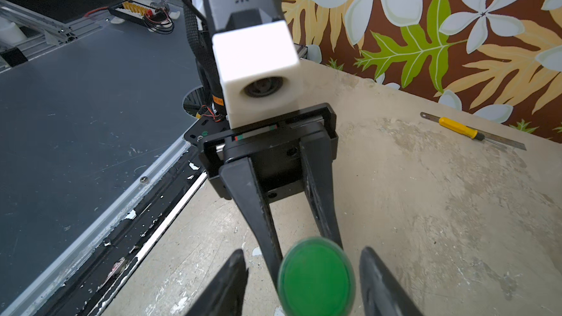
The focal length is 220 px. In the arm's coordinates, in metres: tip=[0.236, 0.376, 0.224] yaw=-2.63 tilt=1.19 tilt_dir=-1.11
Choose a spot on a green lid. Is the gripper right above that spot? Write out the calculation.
Green lid: pixel (316, 282)
Going straight down, the gripper lands at: (302, 260)
Offset right in the picture ≈ 0.006 m
Offset up in the picture ≈ -0.008 m
Picture right, in the arm's axes = (cos(yaw), sin(yaw)) = (cos(-2.63), sin(-2.63)) = (-0.872, -0.490)
Picture up, in the arm's axes = (-sin(yaw), cos(yaw)) = (0.490, -0.872)
Move = offset right × picture right + offset up × picture up = 0.006 × (-0.872, -0.490) + (-0.008) × (0.490, -0.872) = (-0.009, 0.004) m
Goal = tip + move = (0.236, 0.376) + (-0.009, 0.004) = (0.227, 0.380) m
Distance to move = √((-0.009)² + 0.004²) = 0.010 m
Lined up (within 0.02 m)? 0.010 < 0.02, so yes
